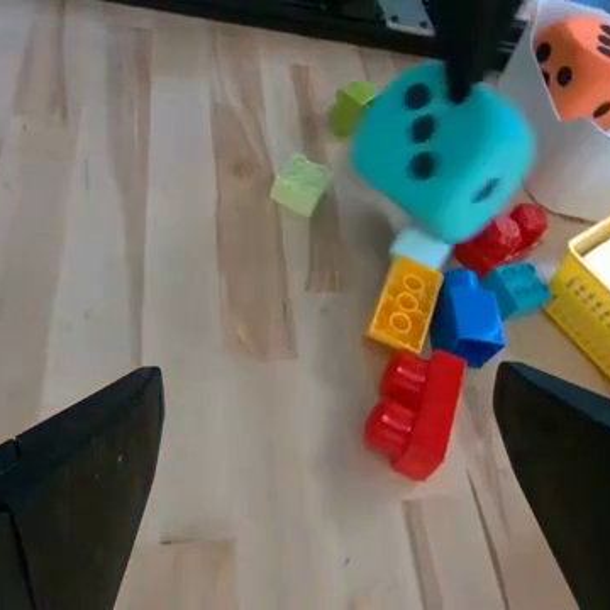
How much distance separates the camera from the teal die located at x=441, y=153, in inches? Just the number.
12.1
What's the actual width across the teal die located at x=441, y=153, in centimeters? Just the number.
10.1
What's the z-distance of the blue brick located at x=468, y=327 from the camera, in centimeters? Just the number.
31.9
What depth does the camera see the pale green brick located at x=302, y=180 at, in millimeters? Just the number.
370
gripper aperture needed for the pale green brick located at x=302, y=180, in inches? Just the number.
1.3
